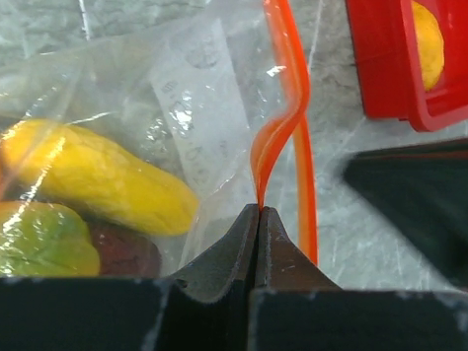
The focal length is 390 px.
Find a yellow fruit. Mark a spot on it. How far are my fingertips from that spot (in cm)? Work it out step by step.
Where the fingertips would meet: at (262, 216), depth ≈ 14.9 cm
Yellow fruit: at (74, 165), depth ≈ 20.9 cm
Forward = object depth − fingertip depth = 20.9 − 14.9 = 6.0 cm
Right of the fingertips ≈ -10.5 cm
Down from the fingertips ≈ -2.0 cm
Total distance = √(forward² + right² + down²) = √(6.0² + (-10.5)² + (-2.0)²) = 12.3 cm
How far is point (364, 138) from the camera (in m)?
0.400
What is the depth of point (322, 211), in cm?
37.1
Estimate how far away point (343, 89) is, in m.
0.380
